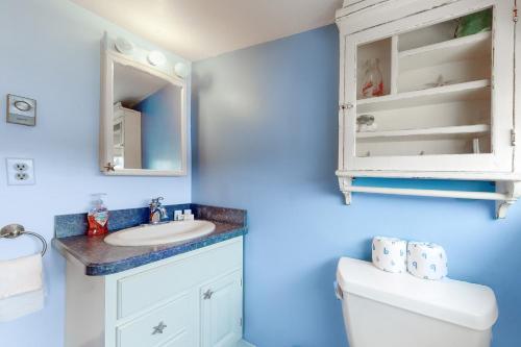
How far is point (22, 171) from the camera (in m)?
1.039
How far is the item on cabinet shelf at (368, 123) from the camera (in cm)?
109.7
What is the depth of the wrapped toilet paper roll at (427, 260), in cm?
95.6
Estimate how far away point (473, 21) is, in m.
0.885
